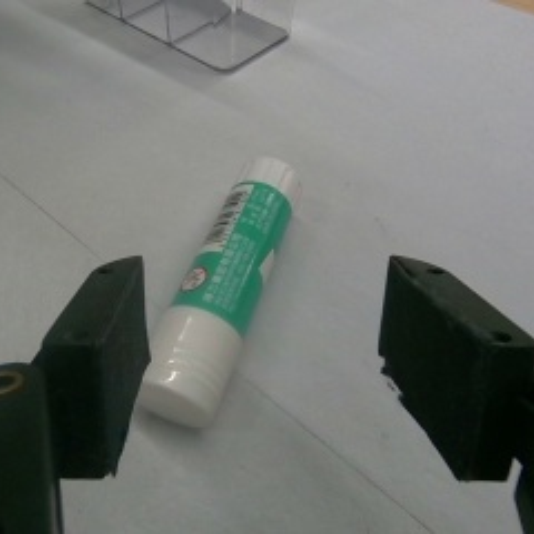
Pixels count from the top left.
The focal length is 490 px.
Operator: How wide should I open the fingers to get around the glue stick?
(A) 4.9 cm (B) 2.3 cm (C) 10.1 cm (D) 1.1 cm
Robot: B
Operator: Depth estimate for the glue stick, please.
(A) 22.1 cm (B) 13.7 cm
Robot: B
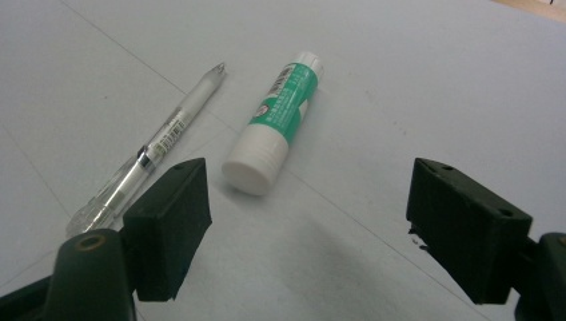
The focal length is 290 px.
Operator: Depth estimate for the glue stick, please.
(A) 13.4 cm (B) 28.0 cm
Robot: A
